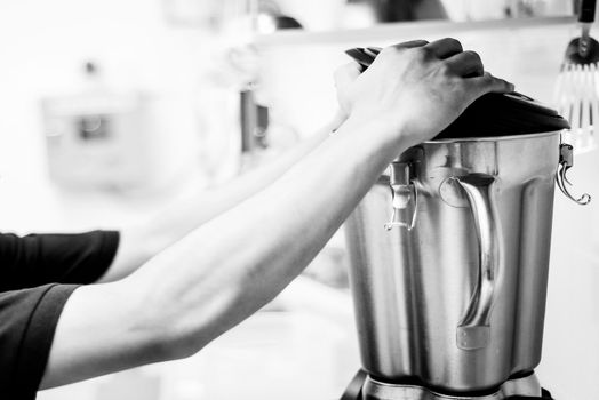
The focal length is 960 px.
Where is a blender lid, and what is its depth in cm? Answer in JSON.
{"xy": [489, 111], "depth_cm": 85.7}
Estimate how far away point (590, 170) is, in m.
1.032
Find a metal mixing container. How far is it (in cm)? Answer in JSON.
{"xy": [456, 260], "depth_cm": 88.0}
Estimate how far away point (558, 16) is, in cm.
107.7
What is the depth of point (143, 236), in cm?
123.6
